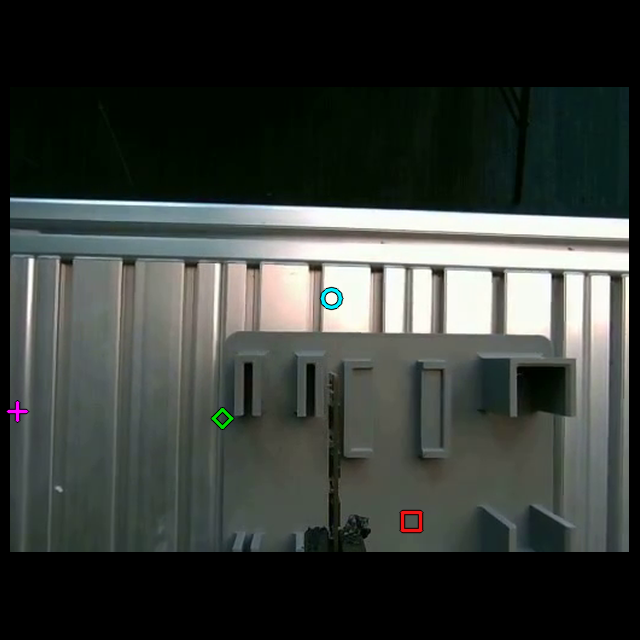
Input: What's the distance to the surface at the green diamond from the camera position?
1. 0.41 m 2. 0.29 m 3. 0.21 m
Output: 2
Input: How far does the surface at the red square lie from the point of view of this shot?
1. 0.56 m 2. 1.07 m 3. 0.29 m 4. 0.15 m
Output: 3
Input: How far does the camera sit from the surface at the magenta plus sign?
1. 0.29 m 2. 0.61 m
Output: 1
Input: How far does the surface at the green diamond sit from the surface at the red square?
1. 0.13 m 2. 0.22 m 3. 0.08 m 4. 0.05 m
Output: 1
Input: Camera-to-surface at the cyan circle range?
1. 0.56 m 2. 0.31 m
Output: 2
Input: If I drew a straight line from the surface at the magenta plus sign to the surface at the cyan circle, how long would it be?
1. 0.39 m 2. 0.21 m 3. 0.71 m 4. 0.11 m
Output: 2
